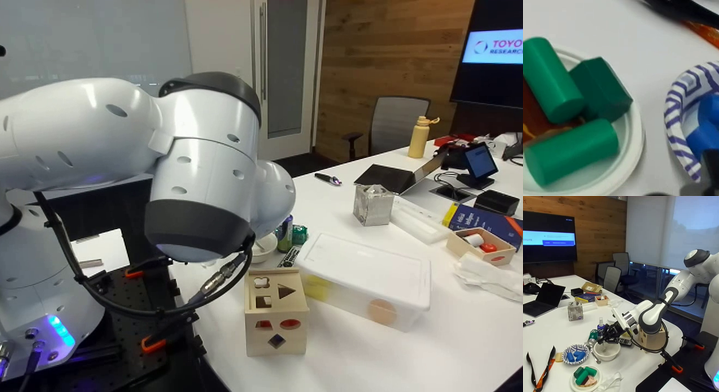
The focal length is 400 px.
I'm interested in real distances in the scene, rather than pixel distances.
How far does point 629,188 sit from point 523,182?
77 mm

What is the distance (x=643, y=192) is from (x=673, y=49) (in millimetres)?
175

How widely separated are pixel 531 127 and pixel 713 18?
9.63 inches

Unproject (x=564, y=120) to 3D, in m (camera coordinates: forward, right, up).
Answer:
(0.298, -0.041, -0.017)

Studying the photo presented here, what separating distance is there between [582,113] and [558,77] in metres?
0.033

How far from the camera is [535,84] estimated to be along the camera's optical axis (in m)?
0.293

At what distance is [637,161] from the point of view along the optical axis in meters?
0.295

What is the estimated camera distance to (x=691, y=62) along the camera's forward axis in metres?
0.418

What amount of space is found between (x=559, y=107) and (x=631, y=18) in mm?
185

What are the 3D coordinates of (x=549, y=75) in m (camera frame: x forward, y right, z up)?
(0.292, -0.050, 0.016)

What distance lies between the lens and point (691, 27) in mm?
451

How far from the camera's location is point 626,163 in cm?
29.0

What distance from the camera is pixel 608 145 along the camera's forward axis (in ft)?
0.940

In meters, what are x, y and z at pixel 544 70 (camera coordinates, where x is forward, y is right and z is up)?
(0.294, -0.054, 0.019)

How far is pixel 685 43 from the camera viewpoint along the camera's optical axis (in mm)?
434

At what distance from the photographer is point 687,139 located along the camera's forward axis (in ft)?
1.046

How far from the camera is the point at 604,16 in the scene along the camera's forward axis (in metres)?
0.421
